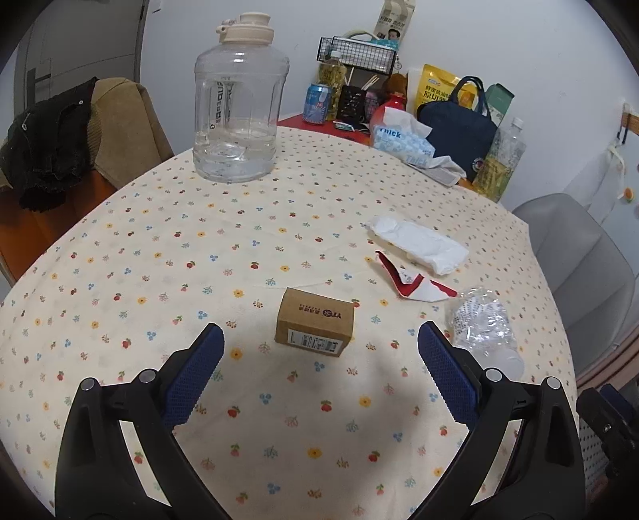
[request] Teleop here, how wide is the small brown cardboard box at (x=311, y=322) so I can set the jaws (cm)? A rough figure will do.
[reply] 4 cm
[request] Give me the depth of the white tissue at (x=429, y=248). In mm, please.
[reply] 236 mm
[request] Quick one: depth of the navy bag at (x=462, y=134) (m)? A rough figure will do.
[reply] 0.50 m
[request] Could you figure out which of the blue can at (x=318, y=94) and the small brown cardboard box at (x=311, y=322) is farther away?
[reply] the blue can
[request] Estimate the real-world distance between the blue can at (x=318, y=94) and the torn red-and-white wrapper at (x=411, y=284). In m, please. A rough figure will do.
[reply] 0.56 m
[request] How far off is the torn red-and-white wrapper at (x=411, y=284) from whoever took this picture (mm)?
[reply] 208 mm
